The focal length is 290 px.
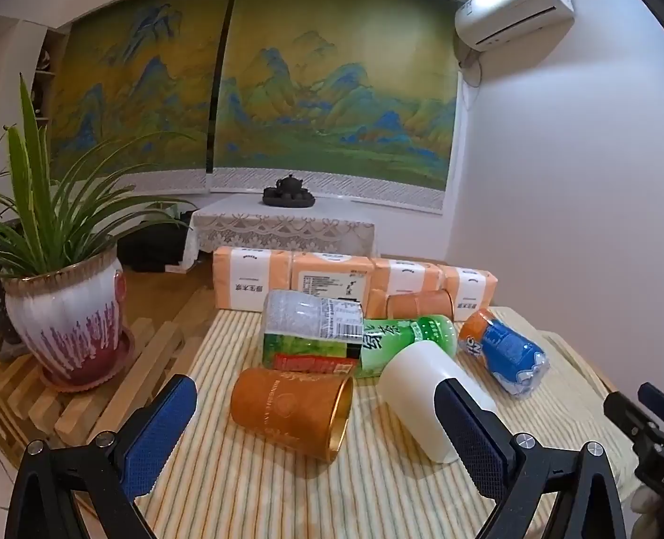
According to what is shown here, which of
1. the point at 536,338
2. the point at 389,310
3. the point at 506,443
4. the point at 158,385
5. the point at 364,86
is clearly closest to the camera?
the point at 506,443

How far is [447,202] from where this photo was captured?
1.837 meters

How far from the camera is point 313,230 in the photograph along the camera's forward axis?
109.5 cm

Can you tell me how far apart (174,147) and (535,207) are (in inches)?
80.25

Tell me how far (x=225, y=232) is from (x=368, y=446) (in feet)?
3.328

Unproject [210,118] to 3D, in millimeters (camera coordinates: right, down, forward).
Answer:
(-729, -947, 1505)

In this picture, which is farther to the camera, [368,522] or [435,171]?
[435,171]

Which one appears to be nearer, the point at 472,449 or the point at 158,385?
the point at 472,449

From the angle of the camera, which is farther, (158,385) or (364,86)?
(364,86)

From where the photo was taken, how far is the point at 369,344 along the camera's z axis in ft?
0.946

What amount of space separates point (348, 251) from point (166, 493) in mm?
1022

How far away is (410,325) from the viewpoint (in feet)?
1.032

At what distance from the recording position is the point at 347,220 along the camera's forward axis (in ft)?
3.633

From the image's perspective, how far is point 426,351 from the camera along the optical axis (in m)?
0.245

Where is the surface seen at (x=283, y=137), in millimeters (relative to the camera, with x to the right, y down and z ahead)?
(-285, -806, 1619)

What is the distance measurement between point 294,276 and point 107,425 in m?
0.309

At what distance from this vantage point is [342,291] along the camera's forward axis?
419mm

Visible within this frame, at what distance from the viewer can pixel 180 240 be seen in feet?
3.991

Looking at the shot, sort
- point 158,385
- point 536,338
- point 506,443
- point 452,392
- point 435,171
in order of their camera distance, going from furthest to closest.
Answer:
point 435,171 > point 536,338 > point 158,385 > point 452,392 > point 506,443

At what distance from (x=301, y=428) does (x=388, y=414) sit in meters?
0.117

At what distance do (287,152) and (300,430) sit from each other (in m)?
1.709

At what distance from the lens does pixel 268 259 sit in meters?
0.397

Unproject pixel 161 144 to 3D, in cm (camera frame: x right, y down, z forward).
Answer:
(-108.0, -83.5, 151.3)
